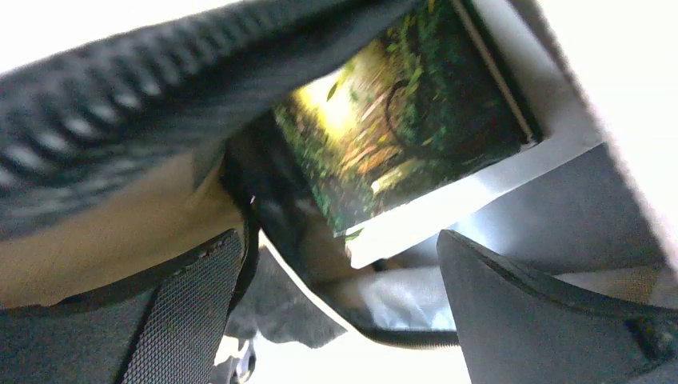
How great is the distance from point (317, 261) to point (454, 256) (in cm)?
15.6

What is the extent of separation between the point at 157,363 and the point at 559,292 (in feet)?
0.320

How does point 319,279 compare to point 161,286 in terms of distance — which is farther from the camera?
point 319,279

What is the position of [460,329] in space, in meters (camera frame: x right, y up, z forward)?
(0.043, -0.048, 0.125)

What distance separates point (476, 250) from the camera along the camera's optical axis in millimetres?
114

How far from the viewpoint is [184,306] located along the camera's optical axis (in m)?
0.097

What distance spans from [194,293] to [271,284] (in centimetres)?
17.5

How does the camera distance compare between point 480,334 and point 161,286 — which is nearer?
point 161,286

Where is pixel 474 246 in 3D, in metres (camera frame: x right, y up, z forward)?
(0.046, -0.017, 0.120)

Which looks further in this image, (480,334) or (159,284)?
(480,334)

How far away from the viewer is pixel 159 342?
8.4 cm

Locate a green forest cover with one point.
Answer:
(400, 120)

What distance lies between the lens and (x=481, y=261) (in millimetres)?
106

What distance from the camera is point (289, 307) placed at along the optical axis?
27.1 cm

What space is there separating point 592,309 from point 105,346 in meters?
0.093

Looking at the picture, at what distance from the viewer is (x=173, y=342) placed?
0.296 feet

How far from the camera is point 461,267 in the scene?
4.81 inches

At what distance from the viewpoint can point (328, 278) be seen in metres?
0.266
